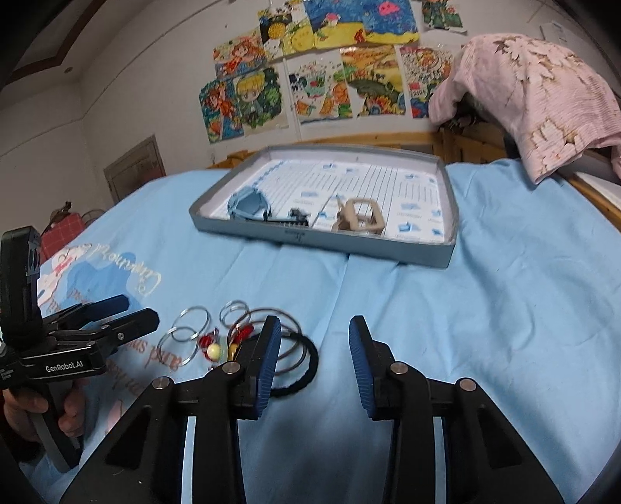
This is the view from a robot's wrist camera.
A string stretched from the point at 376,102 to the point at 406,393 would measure 1.16 metres.
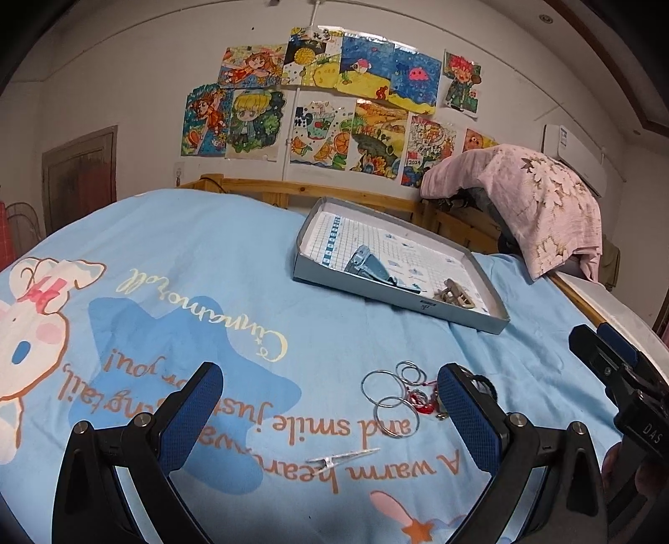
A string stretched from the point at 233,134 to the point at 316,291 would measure 1.06 metres.
